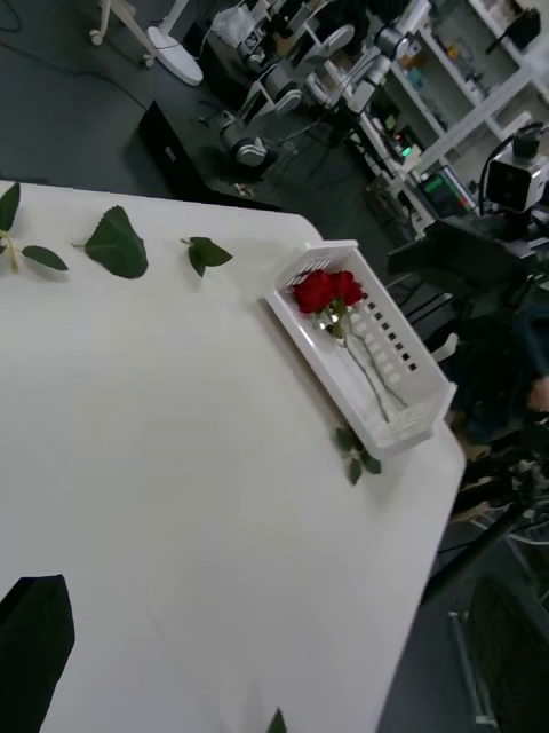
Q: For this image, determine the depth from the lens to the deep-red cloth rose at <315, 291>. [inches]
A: 31.5 inches
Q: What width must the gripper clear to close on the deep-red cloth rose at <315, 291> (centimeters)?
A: 7.4 centimeters
